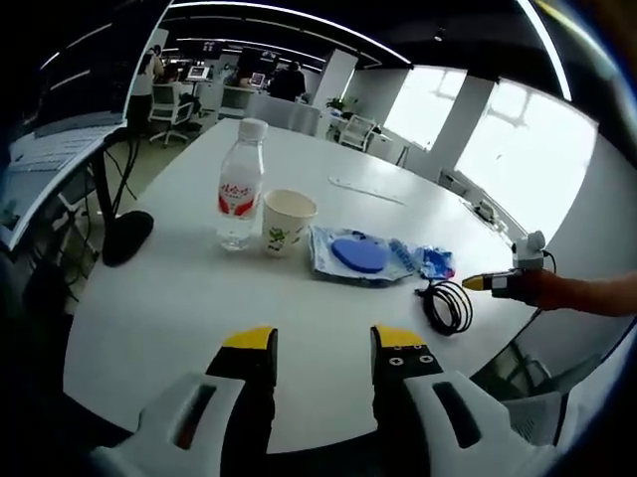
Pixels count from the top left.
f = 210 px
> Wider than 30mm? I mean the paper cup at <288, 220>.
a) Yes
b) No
a)
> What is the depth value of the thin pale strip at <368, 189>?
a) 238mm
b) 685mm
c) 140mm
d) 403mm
b)
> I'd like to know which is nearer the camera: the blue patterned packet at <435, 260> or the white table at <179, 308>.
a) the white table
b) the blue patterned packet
a)
